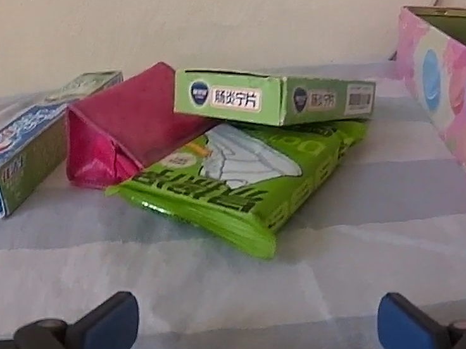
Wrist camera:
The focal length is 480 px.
If a cover slid in from the right edge of the image, would the magenta pouch be hidden before or after the green packet @ (242, 181)?
Options: after | before
=> after
Along the image's horizontal, which way should someone push the magenta pouch to move it toward the green packet @ (242, 181), left or right?
Options: left | right
=> right
To push the toothpaste box @ (14, 157) off the farther of the photo's left and right edges, which side of it do I poke, right or left?
Options: left | right
=> left
